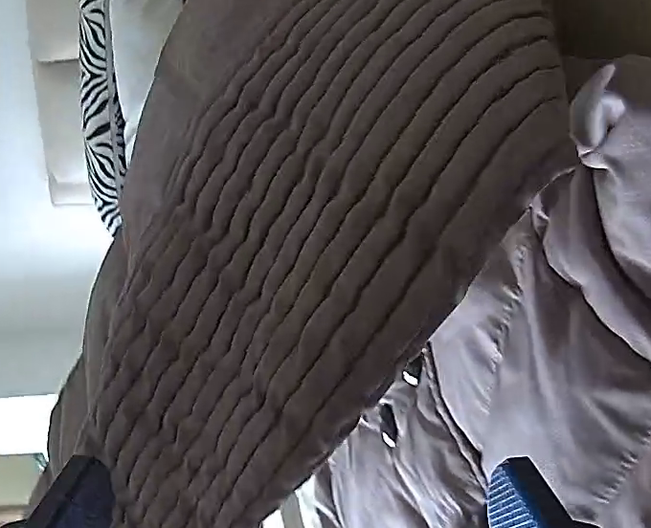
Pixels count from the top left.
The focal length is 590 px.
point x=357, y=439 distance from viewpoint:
39.4 centimeters
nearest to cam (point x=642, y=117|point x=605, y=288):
point x=642, y=117
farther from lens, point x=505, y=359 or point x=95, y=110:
point x=95, y=110
